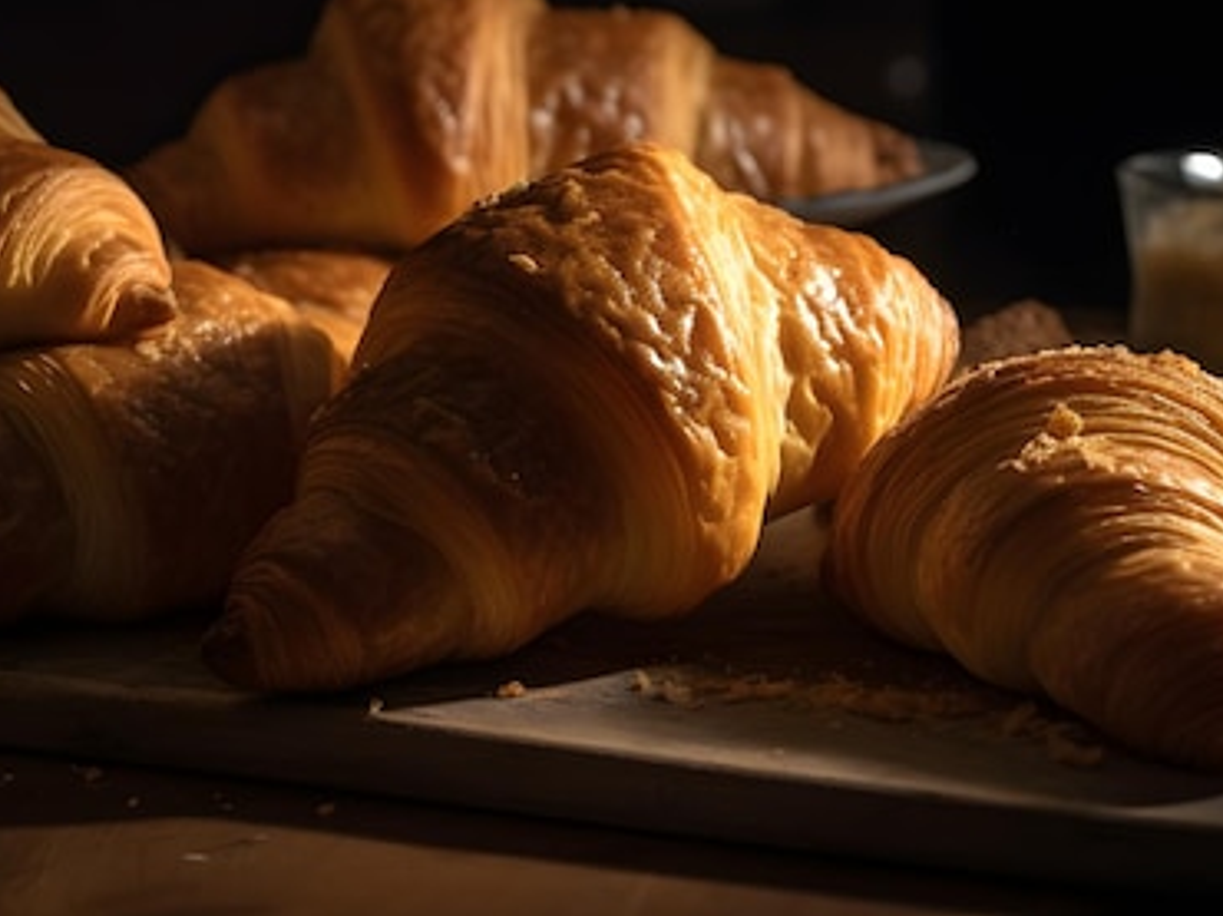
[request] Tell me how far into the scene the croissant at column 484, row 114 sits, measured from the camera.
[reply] 73.5 centimeters
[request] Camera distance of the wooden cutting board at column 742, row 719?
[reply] 55.5 centimeters
